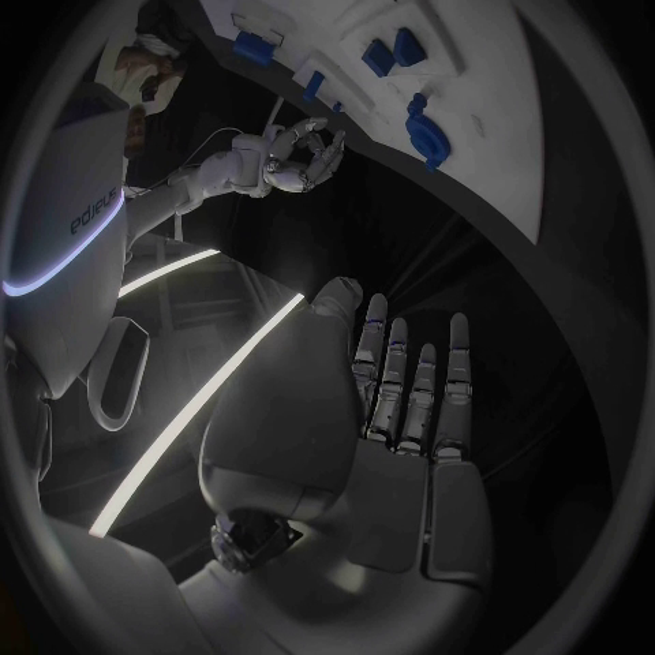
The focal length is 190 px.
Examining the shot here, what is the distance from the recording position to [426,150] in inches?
6.12

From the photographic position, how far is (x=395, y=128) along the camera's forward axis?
0.207 metres

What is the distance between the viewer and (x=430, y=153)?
0.504 feet

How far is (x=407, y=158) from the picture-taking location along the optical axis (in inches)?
11.02

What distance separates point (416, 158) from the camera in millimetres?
246

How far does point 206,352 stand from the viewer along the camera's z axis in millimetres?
2223

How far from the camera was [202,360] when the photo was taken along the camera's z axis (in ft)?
7.013
